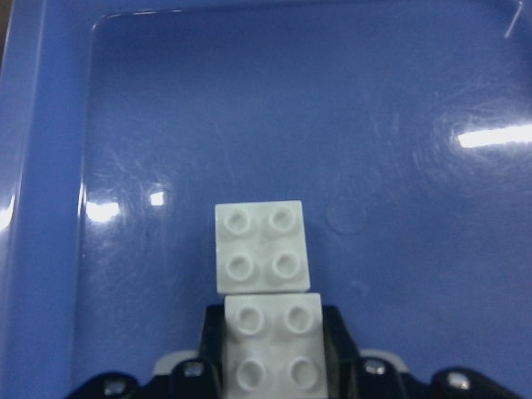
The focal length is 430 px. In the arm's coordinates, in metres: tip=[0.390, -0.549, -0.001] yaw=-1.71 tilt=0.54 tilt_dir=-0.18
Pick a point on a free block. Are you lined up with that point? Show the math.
Free block: at (261, 246)
Spot straight below the gripper: (271, 332)
Offset right in the image ≈ -0.003 m
Offset up in the image ≈ 0.027 m
Image right, in the arm's axes = (cos(yaw), sin(yaw)) = (cos(-1.71), sin(-1.71)) = (-0.139, -0.990)
Image up, in the arm's axes = (-sin(yaw), cos(yaw)) = (0.990, -0.139)
Move = offset right × image right + offset up × image up = -0.003 × (-0.139, -0.990) + 0.027 × (0.990, -0.139) = (0.027, -0.001) m
Target = tip + move = (0.390, -0.549) + (0.027, -0.001) = (0.417, -0.550) m
Length of the move = √(0.027² + (-0.001)²) = 0.027 m
Lined up (within 0.02 m)? 0.027 ≥ 0.02, so no
